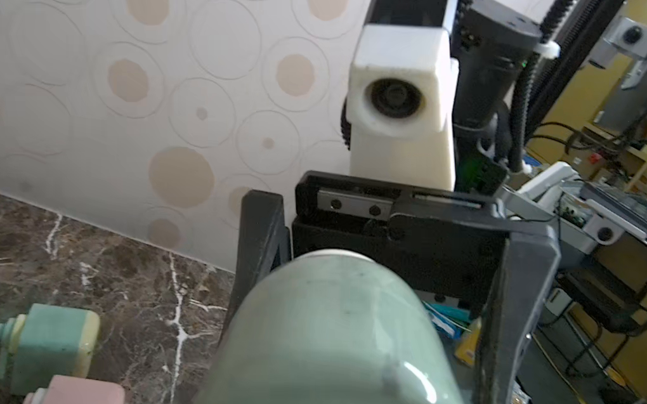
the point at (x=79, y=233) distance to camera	0.643 m
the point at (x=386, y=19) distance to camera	0.152 m
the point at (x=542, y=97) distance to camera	0.684 m
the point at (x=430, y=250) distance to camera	0.199 m
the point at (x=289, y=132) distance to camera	0.704 m
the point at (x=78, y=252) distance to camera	0.610 m
